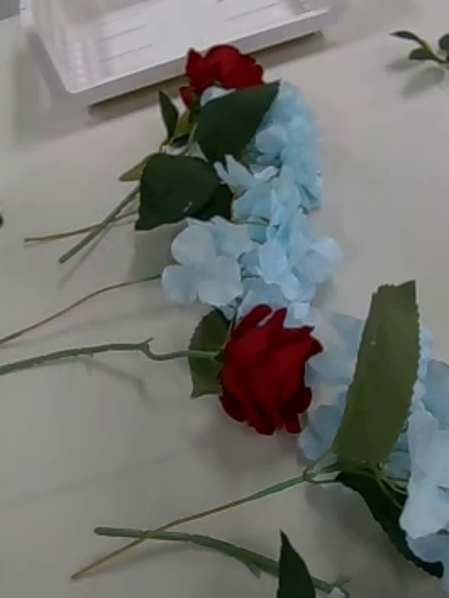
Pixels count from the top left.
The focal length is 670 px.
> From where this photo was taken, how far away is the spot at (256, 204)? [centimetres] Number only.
54.2
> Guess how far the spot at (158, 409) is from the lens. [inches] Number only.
20.3
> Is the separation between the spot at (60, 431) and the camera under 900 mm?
yes
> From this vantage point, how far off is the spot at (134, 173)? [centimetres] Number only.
73.5
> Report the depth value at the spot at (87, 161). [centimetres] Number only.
77.2
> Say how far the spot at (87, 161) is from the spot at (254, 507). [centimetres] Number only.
47.7
